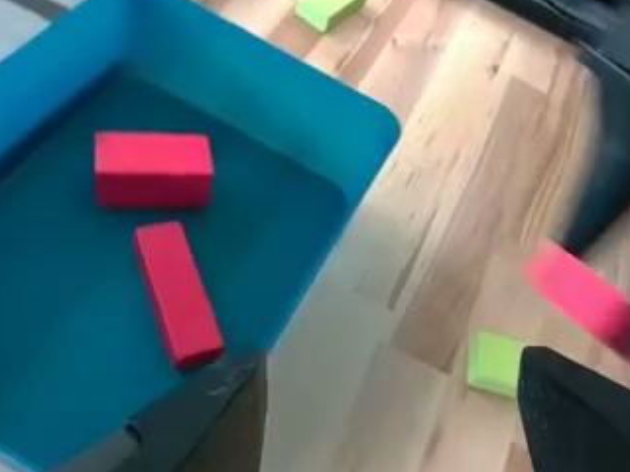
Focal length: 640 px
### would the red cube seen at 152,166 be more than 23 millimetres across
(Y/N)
Y

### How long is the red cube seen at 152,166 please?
Approximately 60 millimetres

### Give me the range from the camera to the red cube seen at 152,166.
Approximately 335 millimetres

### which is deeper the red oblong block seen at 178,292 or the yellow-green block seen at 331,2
The yellow-green block

